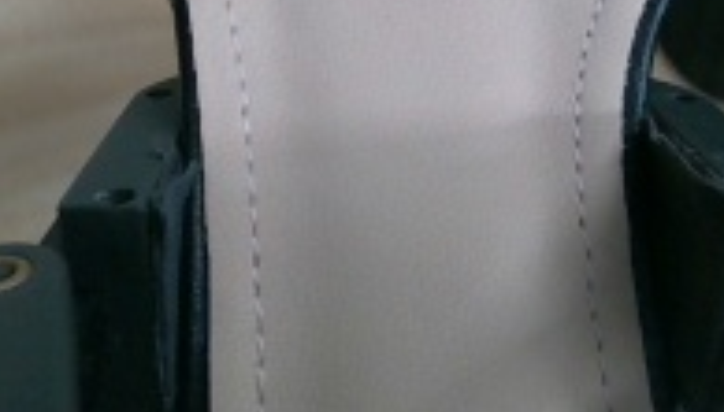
Q: If I'm looking through this camera, how far away is the beige insole @ <413, 131>? Report lengths in cm. Just the number.
A: 8.9
Q: Between the point at <447, 395> and the point at <102, 79>, which is further from where the shot was taken?
A: point at <102, 79>
Q: How far away from the viewer does the point at <621, 24> sit? Report lengths in cm. Just the number.
A: 9.1
